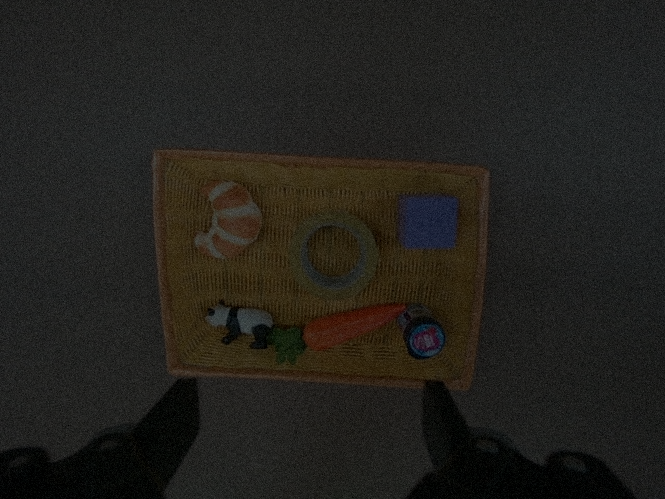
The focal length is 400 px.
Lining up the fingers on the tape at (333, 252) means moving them 1 cm right and 3 cm up.
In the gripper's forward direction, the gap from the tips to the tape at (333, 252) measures 39 cm.
